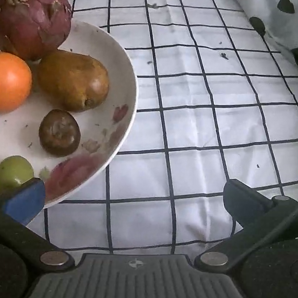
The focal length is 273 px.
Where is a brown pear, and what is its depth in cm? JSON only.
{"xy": [73, 80], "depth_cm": 20.0}
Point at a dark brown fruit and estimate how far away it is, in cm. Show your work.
Location: (59, 133)
Opposite edges: (53, 155), (67, 112)
Apparent size = √((67 − 53)² + (155 − 112)²) = 45 px
Actual size ≈ 3.4 cm
Depth = focal length × actual size ÷ apparent size = 273 × 3.4 ÷ 45 = 20.6 cm
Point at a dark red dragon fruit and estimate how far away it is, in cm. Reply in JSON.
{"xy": [31, 16], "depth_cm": 19.2}
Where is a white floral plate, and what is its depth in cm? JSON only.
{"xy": [6, 132], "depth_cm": 21.5}
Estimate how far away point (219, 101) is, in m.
0.239
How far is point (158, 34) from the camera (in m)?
0.290
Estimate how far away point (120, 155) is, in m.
0.210
